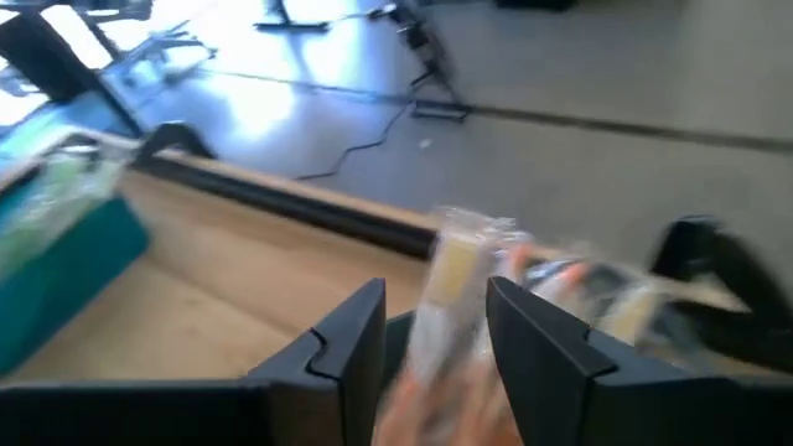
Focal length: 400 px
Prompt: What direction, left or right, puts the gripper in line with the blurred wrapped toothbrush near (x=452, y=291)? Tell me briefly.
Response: With the gripper as reference, the blurred wrapped toothbrush near (x=452, y=291) sits to the right.

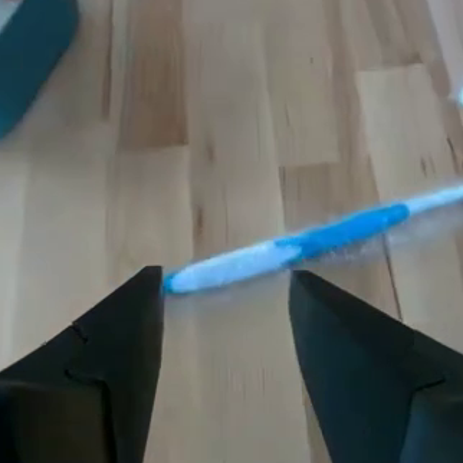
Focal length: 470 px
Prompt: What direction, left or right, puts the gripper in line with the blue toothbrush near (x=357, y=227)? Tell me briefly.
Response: With the gripper as reference, the blue toothbrush near (x=357, y=227) sits to the right.

